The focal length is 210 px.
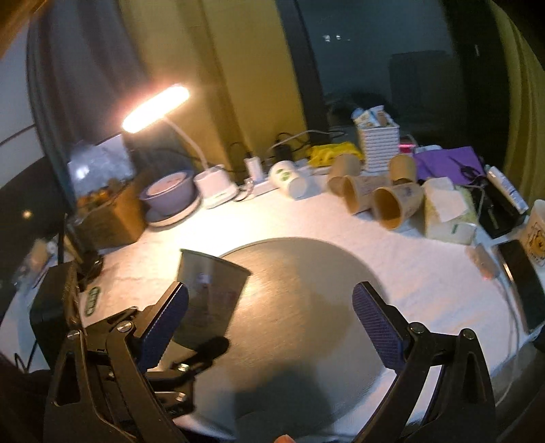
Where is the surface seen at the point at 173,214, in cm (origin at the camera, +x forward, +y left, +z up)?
(53.1, 26.4, 2.5)

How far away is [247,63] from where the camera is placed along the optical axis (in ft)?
1.29

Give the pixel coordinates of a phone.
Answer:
(525, 283)

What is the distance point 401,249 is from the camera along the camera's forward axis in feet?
0.91

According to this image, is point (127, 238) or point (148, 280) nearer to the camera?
point (148, 280)

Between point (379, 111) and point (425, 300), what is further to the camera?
point (379, 111)

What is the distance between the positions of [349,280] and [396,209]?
0.16 metres

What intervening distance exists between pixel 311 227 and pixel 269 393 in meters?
0.29

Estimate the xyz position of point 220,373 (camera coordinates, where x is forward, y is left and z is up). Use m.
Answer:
(0.194, 0.058, -0.174)

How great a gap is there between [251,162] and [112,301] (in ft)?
1.55

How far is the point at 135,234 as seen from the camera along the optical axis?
49.4cm

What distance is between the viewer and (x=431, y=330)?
16.9 cm

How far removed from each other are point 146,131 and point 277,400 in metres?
0.69

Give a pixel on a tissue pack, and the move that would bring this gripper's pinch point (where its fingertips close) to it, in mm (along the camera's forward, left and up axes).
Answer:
[446,211], offset (103, -265, 55)

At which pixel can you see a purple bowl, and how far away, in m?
(170, 190), 0.491 m

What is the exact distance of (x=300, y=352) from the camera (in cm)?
20.1

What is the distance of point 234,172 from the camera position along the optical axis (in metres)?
0.58

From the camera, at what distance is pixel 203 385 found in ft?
0.60

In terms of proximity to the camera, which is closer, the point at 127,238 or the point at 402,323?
the point at 402,323

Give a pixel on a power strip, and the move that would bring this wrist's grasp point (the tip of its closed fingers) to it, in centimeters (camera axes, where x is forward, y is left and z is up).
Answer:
(260, 186), offset (39.4, 2.7, 13.0)

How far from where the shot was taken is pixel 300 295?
26.2 cm

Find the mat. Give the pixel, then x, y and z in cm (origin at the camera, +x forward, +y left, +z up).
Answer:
(306, 290), at (26.7, -4.9, -8.8)

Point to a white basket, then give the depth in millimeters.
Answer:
(378, 139), 437 millimeters
